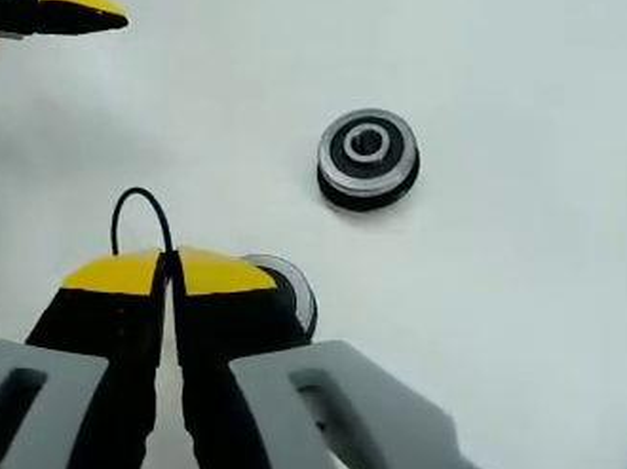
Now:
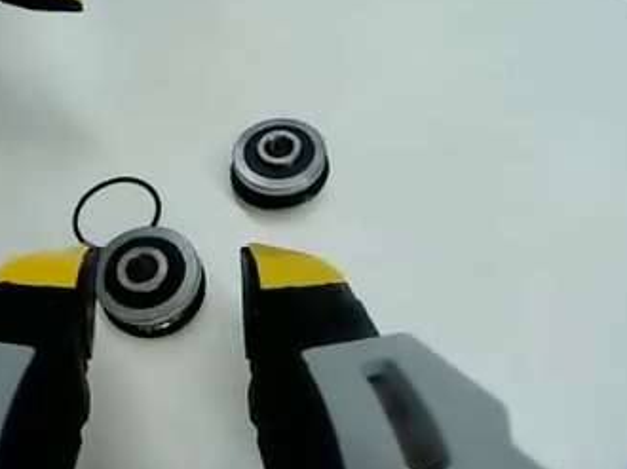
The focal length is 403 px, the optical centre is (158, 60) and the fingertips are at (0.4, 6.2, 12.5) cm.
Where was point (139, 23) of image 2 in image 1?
[182, 28]
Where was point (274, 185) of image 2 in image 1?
[366, 185]
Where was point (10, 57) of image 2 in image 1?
[58, 84]
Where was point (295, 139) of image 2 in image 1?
[382, 132]
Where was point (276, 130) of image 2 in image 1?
[360, 123]
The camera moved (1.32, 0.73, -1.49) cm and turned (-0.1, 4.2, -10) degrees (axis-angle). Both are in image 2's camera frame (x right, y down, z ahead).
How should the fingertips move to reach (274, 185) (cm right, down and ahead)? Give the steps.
Same point in image 1: (366, 185)
Lens distortion: too large to triangulate
Depth by eye ≈ 15.1 cm
Right of the camera ≈ 4.7 cm
Down from the camera ≈ 5.0 cm
Offset = (right, down, depth) - fingertips = (4.7, 5.0, 15.1) - (0.4, 6.2, 12.5) = (4.3, -1.2, 2.6) cm
Is that point where the fingertips would close? no
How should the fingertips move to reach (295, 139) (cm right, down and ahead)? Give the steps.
Same point in image 1: (382, 132)
Lens distortion: too large to triangulate
Depth by eye ≈ 16.3 cm
Right of the camera ≈ 5.9 cm
Down from the camera ≈ 3.4 cm
Offset = (right, down, depth) - fingertips = (5.9, 3.4, 16.3) - (0.4, 6.2, 12.5) = (5.5, -2.8, 3.8) cm
Is that point where the fingertips would close? no
